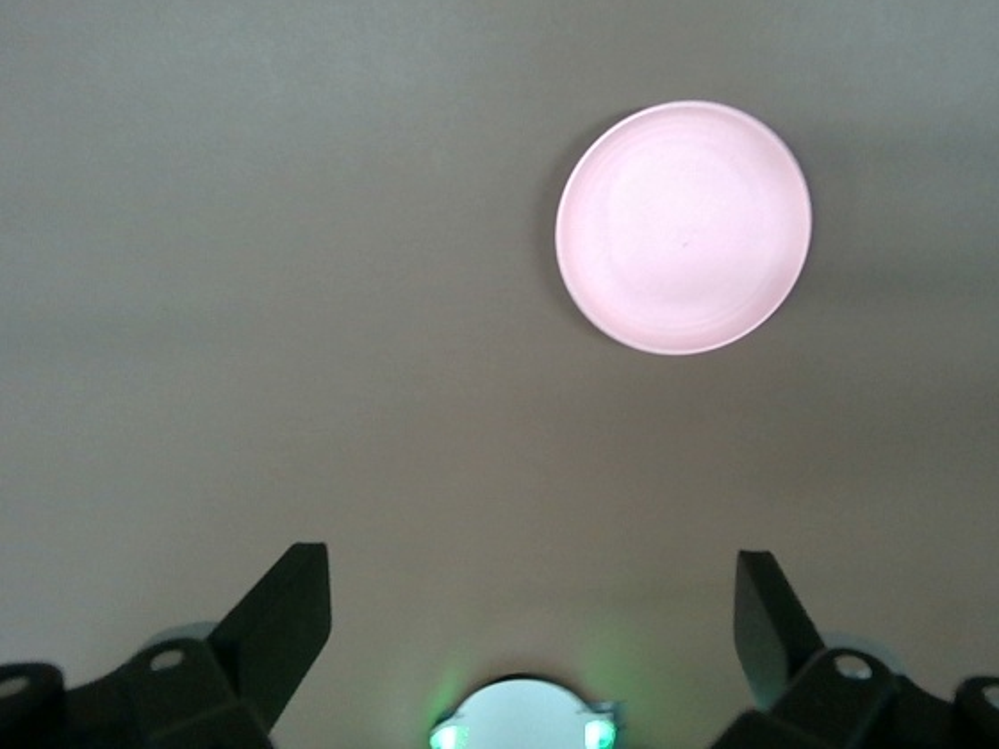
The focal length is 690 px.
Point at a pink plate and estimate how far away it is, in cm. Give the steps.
Location: (684, 229)
Opposite edges: (591, 319), (775, 135)
Size in the image = √((775 - 591)² + (319 - 135)²) = 260 px
Real size ≈ 19.9 cm
Distance = focal length · real size / size in the image = 690 · 19.9 / 260 = 52.8 cm
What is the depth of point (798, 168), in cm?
52.3
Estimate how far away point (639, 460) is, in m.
0.633
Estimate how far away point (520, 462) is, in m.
0.631
